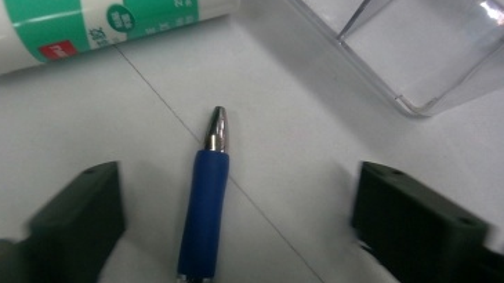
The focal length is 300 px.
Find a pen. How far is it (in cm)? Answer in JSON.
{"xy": [198, 257], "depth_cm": 9.0}
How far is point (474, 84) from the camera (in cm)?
11.0
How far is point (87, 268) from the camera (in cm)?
6.6
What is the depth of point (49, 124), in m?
0.11
